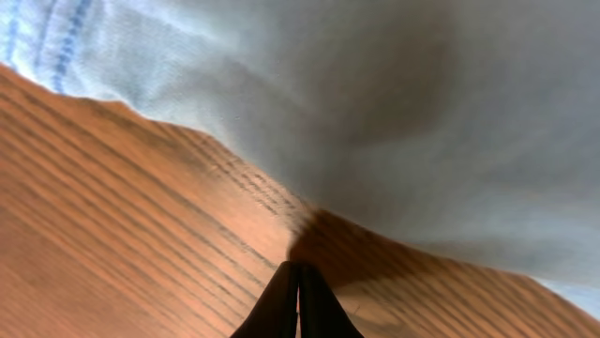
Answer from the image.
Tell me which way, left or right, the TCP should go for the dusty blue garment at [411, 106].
right
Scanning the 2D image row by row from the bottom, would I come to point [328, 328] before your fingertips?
yes
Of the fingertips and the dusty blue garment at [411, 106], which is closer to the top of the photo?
the dusty blue garment at [411, 106]
